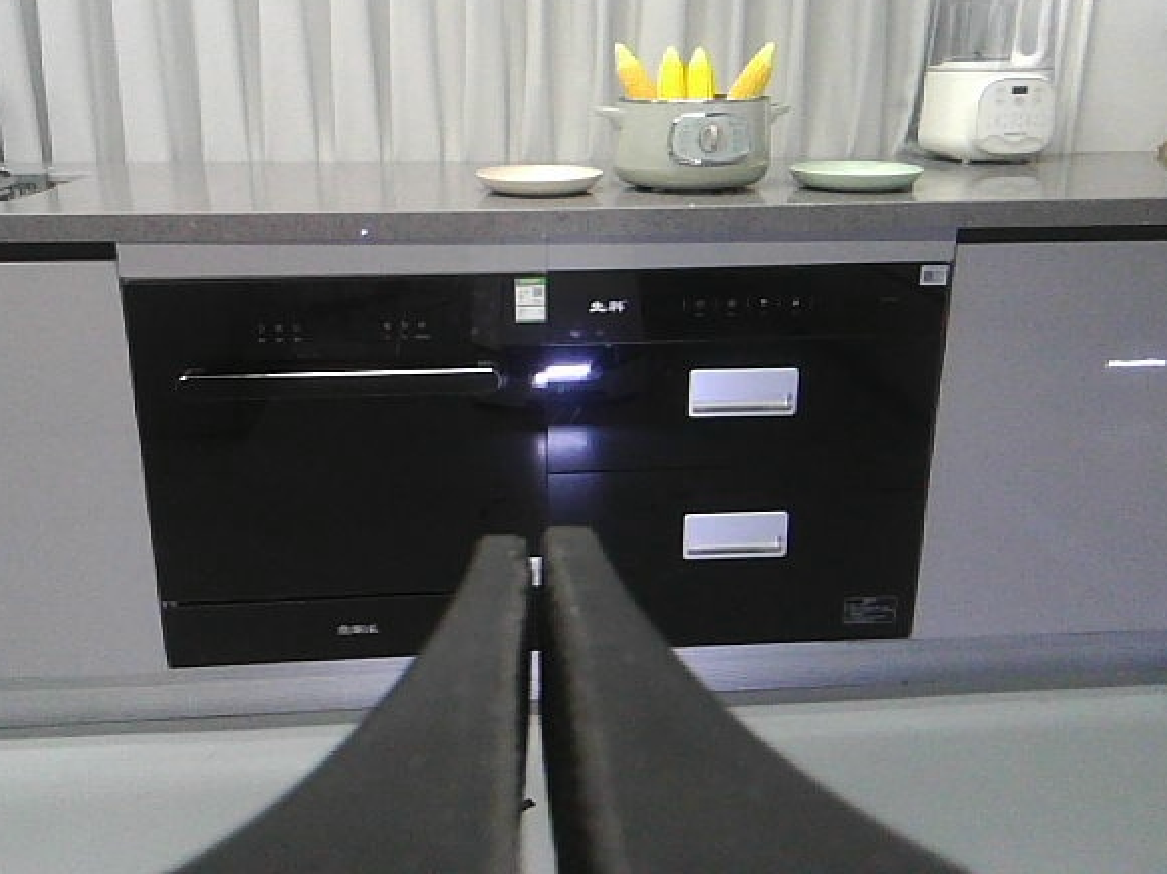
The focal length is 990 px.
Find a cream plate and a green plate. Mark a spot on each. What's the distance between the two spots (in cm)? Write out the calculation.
Cream plate: at (539, 179), depth ≈ 159.8 cm
Green plate: at (856, 173), depth ≈ 158.8 cm
Gap in the image plane ≈ 50.6 cm
Depth gap = 159.8 − 158.8 = 1.0 cm
Straight-line distance = √(gap in the image plane² + depth gap²) = √(50.6² + 1.0²) = 50.6 cm
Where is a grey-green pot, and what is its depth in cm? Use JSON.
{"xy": [689, 141], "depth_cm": 143.7}
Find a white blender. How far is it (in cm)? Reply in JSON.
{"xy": [991, 61], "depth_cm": 183.3}
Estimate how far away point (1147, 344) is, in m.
1.483
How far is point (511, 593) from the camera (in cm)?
9.9
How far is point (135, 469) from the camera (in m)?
1.426
